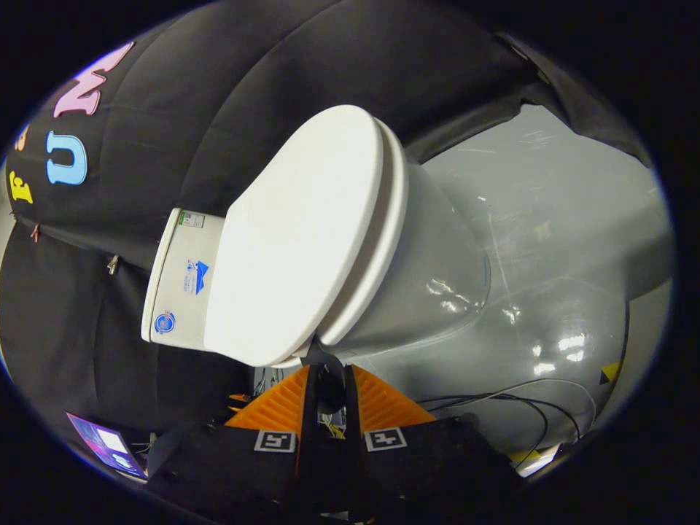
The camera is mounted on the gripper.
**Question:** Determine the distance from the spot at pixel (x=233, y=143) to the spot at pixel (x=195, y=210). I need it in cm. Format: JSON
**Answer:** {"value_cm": 41.8}

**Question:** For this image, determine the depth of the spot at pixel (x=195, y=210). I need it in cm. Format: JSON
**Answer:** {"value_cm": 78.1}

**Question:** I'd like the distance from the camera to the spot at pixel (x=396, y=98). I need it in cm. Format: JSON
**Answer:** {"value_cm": 42.5}

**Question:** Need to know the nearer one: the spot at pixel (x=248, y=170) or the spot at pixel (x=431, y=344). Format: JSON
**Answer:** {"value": "spot at pixel (x=431, y=344)"}

